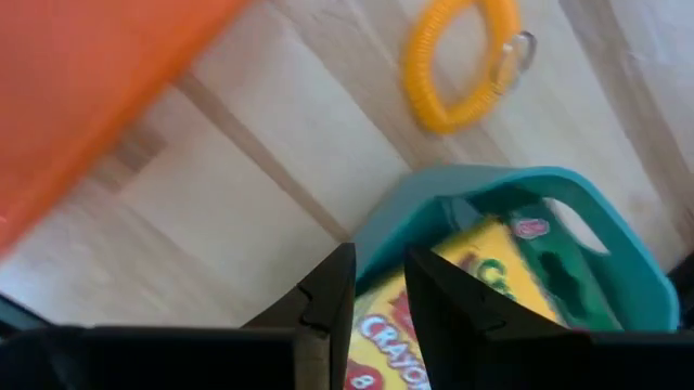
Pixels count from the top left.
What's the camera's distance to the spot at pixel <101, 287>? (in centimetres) Somewhere near 13.4 centimetres.
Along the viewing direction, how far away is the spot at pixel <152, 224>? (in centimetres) About 13.2 centimetres.
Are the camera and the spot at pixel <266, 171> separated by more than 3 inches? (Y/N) Y
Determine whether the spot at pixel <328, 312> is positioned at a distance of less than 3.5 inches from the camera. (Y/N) Y
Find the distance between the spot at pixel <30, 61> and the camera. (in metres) About 0.110 metres from the camera.
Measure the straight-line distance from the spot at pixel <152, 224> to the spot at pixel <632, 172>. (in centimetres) About 22.2 centimetres apart.
